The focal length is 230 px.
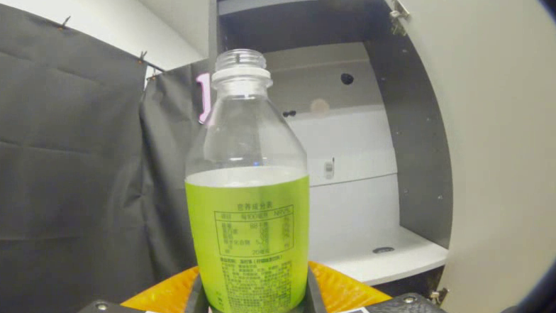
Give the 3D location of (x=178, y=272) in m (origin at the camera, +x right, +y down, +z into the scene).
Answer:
(-0.436, 0.620, 0.848)

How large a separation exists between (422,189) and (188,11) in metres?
2.673

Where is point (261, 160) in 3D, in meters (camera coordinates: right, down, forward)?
(-0.007, 0.002, 0.091)

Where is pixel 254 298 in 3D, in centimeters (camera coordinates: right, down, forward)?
(-0.8, 7.7, 8.7)

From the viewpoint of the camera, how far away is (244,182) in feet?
0.283

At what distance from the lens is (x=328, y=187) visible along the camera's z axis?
585mm

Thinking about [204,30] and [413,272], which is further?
[204,30]

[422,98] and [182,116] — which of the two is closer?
[422,98]

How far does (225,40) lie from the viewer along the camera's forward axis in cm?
40.2

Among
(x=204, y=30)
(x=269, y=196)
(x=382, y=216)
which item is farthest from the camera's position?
(x=204, y=30)

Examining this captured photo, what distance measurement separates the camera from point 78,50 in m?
0.658

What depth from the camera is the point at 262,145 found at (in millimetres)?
95

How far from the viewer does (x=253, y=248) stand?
8.7cm

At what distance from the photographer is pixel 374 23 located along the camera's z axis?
18.84 inches

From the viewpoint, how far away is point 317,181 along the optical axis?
589mm

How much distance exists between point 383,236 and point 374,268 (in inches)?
7.73

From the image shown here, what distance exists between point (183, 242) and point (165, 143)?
547 mm

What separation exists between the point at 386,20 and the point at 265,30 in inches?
12.28

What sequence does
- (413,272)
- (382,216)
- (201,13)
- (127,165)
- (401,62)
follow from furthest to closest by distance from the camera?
1. (201,13)
2. (127,165)
3. (382,216)
4. (401,62)
5. (413,272)

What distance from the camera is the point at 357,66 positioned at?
63.2cm

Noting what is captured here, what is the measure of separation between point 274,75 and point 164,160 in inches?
27.23

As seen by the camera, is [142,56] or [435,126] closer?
[435,126]

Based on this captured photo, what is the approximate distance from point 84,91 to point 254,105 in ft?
3.613
